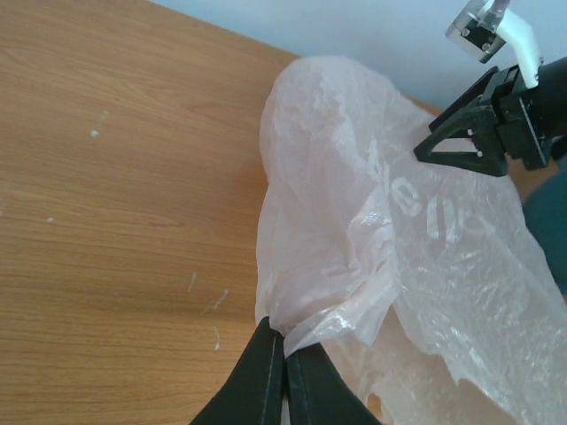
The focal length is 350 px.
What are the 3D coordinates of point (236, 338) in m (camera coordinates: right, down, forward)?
(-0.037, 0.107, 0.296)

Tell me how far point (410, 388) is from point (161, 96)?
0.40m

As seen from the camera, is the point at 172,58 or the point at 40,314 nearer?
the point at 40,314

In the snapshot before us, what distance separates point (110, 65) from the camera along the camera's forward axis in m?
0.41

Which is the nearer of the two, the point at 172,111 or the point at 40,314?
the point at 40,314

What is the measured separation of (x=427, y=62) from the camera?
641 mm

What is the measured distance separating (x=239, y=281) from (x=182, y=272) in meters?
0.05

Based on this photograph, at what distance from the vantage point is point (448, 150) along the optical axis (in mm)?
319

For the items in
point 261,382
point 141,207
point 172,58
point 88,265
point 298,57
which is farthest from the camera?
point 298,57

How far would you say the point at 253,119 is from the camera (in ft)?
1.50

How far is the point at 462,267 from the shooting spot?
28.6cm

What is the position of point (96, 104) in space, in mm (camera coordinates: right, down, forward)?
(-200, -118, 372)

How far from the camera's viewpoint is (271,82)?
51.8cm

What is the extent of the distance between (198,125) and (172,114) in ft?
0.11

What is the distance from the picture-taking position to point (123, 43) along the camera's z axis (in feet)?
1.45

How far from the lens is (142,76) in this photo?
16.61 inches

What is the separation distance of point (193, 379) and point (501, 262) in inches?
10.76

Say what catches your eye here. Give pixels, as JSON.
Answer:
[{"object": "bag", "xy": [354, 239]}]
